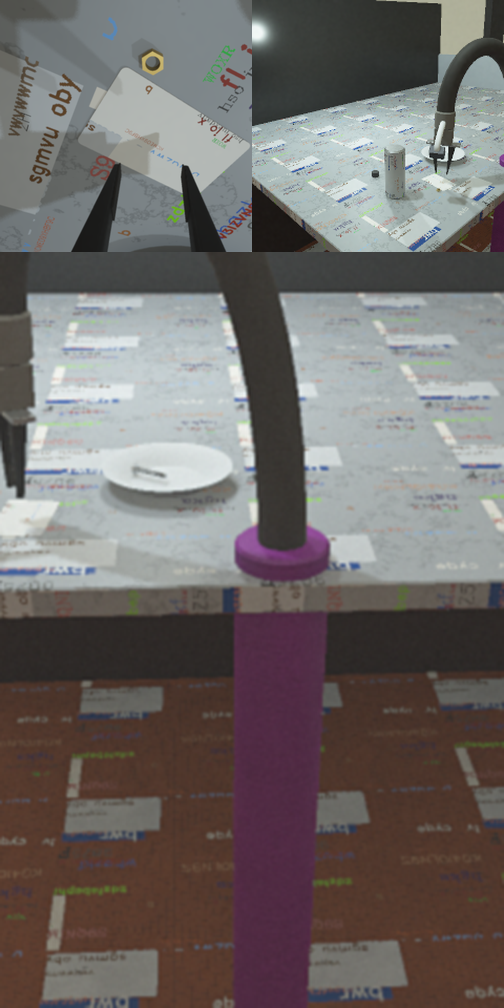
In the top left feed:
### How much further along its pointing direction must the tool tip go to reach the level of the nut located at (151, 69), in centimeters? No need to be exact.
Approx. 3 centimeters.

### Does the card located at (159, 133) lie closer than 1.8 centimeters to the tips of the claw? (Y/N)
N.

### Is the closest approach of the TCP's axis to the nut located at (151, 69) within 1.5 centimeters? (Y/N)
N.

